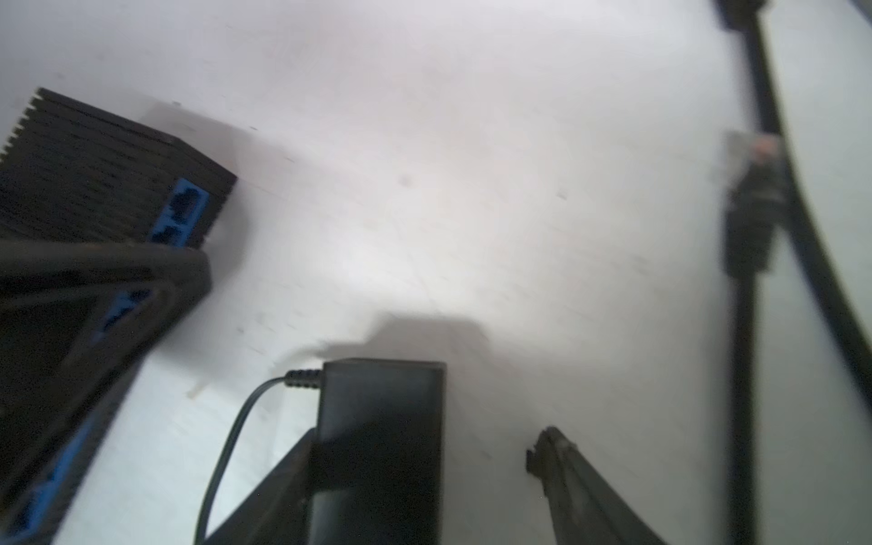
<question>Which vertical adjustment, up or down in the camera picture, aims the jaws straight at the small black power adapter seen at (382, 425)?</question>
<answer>Move the hand up.</answer>
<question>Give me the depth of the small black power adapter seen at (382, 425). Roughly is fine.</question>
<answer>It's about 3 in away.</answer>
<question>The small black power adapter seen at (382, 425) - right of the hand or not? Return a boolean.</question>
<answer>false</answer>
